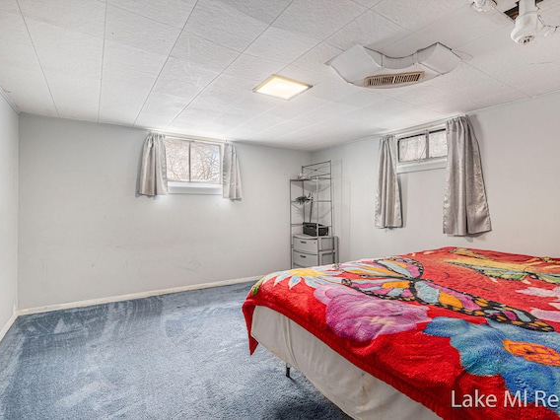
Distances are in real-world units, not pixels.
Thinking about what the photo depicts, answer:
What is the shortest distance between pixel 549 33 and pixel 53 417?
370 cm

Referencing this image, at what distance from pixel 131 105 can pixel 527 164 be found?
13.3 feet

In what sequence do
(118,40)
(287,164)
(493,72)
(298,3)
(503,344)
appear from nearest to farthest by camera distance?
1. (503,344)
2. (298,3)
3. (118,40)
4. (493,72)
5. (287,164)

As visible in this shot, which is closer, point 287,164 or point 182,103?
point 182,103

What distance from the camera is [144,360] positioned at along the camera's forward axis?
235 cm

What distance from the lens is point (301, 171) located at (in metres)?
5.44

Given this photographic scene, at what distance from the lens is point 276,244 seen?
5182 mm

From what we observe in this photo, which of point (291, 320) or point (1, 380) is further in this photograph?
point (1, 380)

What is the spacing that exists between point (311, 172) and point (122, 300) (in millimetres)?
3610

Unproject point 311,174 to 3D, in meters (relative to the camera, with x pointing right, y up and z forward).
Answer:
(0.59, 0.68, 5.50)

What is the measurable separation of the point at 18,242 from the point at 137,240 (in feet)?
3.91

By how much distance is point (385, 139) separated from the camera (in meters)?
4.08

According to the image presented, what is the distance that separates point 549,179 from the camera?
2665 mm

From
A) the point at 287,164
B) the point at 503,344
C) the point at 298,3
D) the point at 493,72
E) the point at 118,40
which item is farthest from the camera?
the point at 287,164

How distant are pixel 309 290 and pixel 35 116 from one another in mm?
3817

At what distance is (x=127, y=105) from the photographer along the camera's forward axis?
10.1 ft

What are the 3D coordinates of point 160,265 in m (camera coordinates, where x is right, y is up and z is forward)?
(-1.67, -0.78, 4.18)

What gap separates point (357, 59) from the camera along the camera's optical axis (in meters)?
2.02

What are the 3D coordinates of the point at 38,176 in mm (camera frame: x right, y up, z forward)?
(-2775, 381, 3505)

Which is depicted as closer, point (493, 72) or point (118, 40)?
point (118, 40)

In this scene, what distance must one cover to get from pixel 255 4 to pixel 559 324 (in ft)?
6.53

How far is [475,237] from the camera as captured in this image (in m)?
3.20

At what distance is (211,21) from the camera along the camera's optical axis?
170cm
